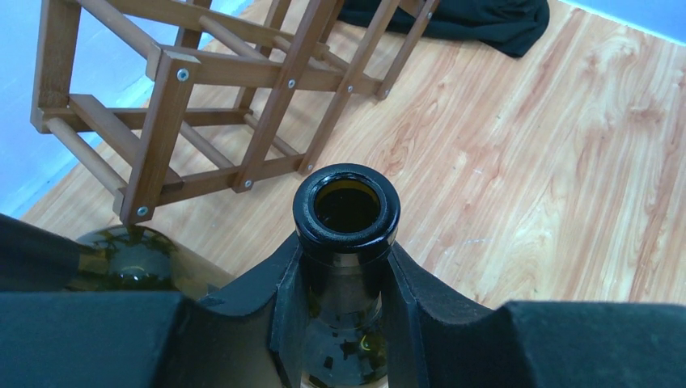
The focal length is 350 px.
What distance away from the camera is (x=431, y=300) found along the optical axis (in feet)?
0.26

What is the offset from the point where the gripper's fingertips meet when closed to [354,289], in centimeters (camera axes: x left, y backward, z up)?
(-0.3, 3.2, -1.2)

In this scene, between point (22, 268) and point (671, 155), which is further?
point (671, 155)

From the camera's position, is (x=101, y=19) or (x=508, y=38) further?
(x=508, y=38)

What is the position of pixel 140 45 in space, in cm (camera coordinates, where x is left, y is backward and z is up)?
(12.3, -20.4, 9.0)

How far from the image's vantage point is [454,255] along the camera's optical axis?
0.39 meters

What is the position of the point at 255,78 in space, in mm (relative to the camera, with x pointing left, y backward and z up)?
(72, -268, 92)

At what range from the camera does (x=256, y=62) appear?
0.858 ft

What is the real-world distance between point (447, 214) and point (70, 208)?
1.482ft

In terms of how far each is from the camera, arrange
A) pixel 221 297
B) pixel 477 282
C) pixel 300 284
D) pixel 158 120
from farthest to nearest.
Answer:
pixel 477 282, pixel 158 120, pixel 300 284, pixel 221 297

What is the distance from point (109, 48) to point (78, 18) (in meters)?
0.21

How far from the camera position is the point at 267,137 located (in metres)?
0.31

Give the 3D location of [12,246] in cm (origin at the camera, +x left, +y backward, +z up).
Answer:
(12.3, -12.6, -1.8)

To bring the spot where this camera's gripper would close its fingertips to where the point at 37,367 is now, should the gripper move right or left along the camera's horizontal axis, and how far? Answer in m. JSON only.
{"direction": "left", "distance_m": 0.026}

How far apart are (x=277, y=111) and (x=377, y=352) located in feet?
0.71

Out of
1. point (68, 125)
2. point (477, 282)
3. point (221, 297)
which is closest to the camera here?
point (221, 297)

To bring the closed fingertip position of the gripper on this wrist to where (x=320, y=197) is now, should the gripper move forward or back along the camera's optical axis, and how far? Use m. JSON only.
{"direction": "back", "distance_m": 0.039}

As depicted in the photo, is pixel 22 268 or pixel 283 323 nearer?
pixel 283 323

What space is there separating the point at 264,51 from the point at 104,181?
23.3cm

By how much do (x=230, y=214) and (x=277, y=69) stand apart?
0.655ft

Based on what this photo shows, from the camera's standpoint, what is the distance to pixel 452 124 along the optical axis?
462 mm

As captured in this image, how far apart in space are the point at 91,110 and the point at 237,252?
7.66 inches

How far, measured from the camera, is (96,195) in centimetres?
42.3

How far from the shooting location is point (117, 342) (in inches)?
1.25

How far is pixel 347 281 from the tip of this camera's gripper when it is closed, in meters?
0.04

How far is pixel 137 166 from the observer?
22.4cm

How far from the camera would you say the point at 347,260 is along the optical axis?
102mm
